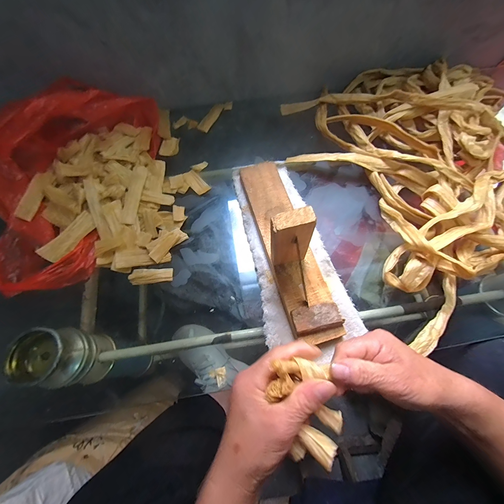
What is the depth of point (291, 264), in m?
0.281
